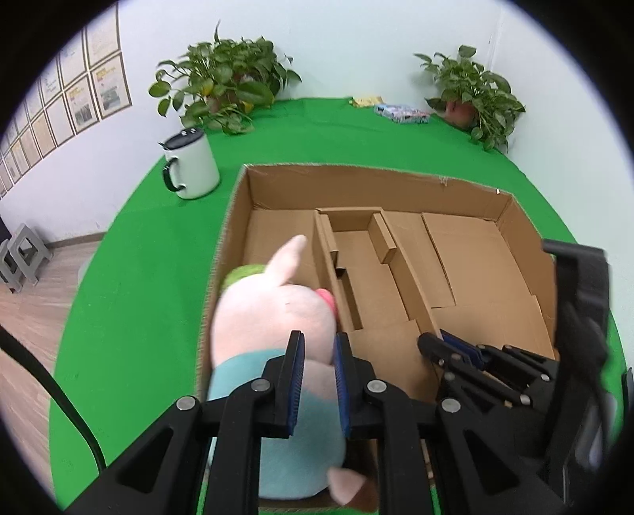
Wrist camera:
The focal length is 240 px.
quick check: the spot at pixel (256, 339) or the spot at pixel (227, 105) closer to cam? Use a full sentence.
Looking at the spot at pixel (256, 339) and the spot at pixel (227, 105), the camera sits closer to the spot at pixel (256, 339).
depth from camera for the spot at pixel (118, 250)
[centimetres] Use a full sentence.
The spot at pixel (118, 250) lies at roughly 29.9 cm from the camera.
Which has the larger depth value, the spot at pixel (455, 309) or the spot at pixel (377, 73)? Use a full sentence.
Between the spot at pixel (455, 309) and the spot at pixel (377, 73), the one lying at greater depth is the spot at pixel (377, 73).
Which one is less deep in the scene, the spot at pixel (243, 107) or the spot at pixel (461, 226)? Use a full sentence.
In this photo, of the spot at pixel (243, 107) and the spot at pixel (461, 226), the one closer to the camera is the spot at pixel (461, 226).
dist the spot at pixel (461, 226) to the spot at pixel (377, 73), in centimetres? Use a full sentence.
From the spot at pixel (461, 226) to the spot at pixel (377, 73) it is 76.6 cm.
